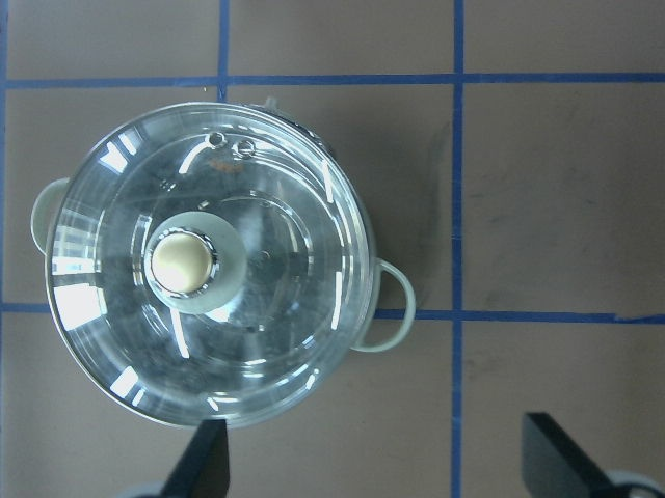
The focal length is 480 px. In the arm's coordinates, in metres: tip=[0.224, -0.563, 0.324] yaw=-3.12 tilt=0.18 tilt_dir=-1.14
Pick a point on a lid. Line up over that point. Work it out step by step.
Lid: at (211, 269)
Where the gripper would land: (371, 329)
Gap right in the image ~ -0.099 m
Gap up in the image ~ 0.057 m
Image right, in the arm's axes = (cos(yaw), sin(yaw)) = (cos(-3.12), sin(-3.12)) = (-1.000, -0.022)
Image up, in the arm's axes = (-sin(yaw), cos(yaw)) = (0.022, -1.000)
Move = gap right * image right + gap up * image up = -0.099 * (-1.000, -0.022) + 0.057 * (0.022, -1.000) = (0.100, -0.055) m
Target = tip + move = (0.224, -0.563) + (0.100, -0.055) = (0.324, -0.618) m
Length of the move = sqrt(0.100**2 + (-0.055)**2) = 0.114 m
Already lined up (within 0.02 m)? 0.114 >= 0.02, so no
